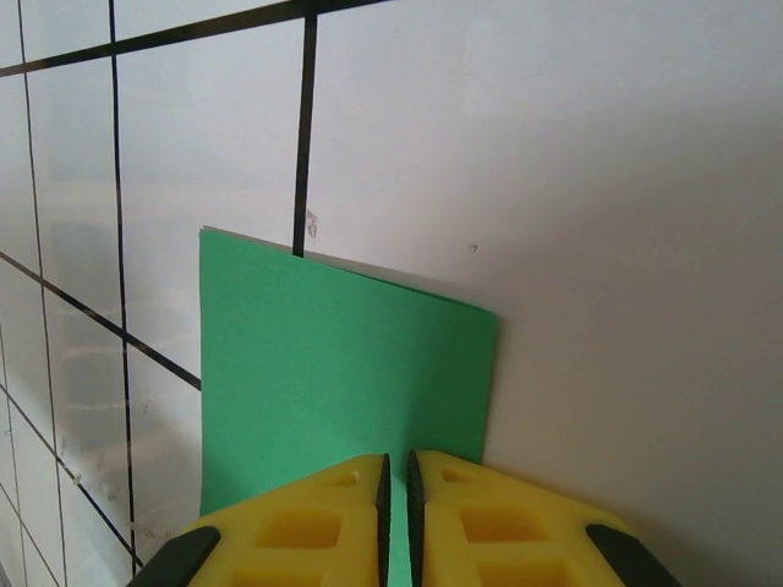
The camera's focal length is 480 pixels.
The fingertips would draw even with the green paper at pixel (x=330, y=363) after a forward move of 2.2 centimetres.
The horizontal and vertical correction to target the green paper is 1.6 centimetres to the left and 1.1 centimetres up.
